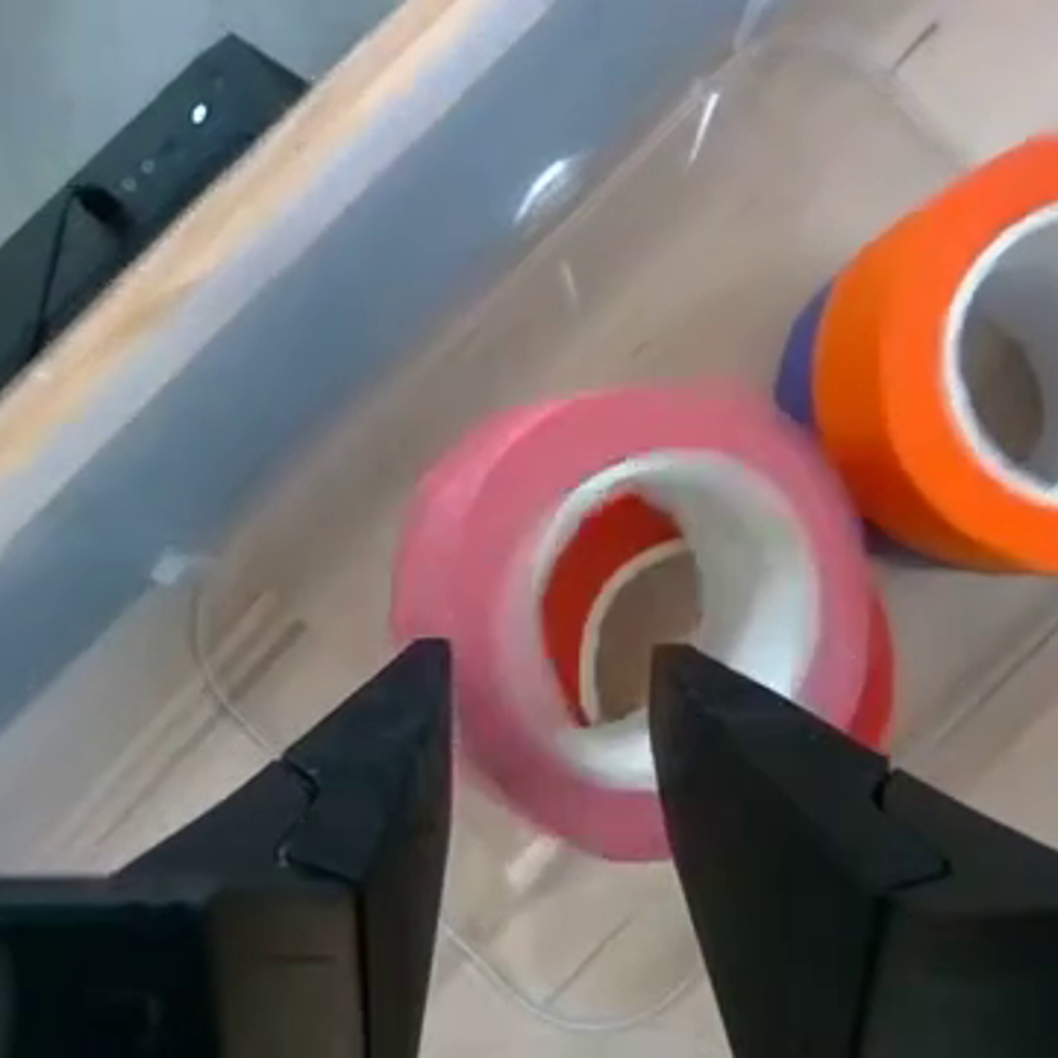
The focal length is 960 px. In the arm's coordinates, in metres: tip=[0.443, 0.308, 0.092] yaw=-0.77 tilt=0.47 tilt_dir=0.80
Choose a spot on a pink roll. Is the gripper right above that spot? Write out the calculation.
Pink roll: pixel (639, 615)
Where the gripper would land: (542, 695)
Offset right in the image ≈ 0.020 m
Offset up in the image ≈ 0.012 m
Image right, in the arm's axes = (cos(yaw), sin(yaw)) = (cos(-0.77), sin(-0.77)) = (0.718, -0.696)
Image up, in the arm's axes = (-sin(yaw), cos(yaw)) = (0.696, 0.718)
Move = offset right * image right + offset up * image up = 0.020 * (0.718, -0.696) + 0.012 * (0.696, 0.718) = (0.023, -0.005) m
Target = tip + move = (0.443, 0.308) + (0.023, -0.005) = (0.466, 0.303) m
Distance to move = sqrt(0.023^2 + (-0.005)^2) = 0.024 m
Lined up (within 0.02 m)? 0.024 >= 0.02, so no
